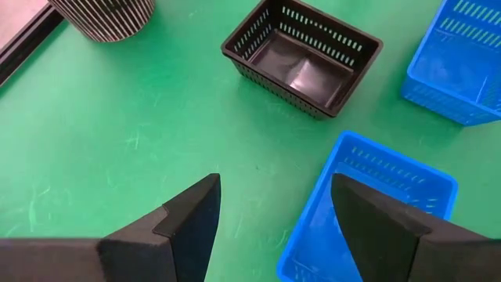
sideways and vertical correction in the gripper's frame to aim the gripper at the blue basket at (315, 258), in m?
The gripper should go 0.057 m right and 0.152 m down.
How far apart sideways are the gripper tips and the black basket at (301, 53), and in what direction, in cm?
Something like 5.7 cm right.
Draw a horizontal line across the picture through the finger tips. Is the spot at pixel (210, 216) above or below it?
The spot at pixel (210, 216) appears below the finger tips in the picture.
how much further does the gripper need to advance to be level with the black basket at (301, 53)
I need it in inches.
10.9 in more.
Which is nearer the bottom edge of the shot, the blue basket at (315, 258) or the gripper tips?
The blue basket at (315, 258) is closer to the bottom edge than the gripper tips.
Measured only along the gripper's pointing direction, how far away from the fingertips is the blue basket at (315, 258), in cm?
11.4 cm forward.
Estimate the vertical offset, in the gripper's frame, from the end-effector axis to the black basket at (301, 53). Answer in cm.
The gripper should go 5.3 cm up.
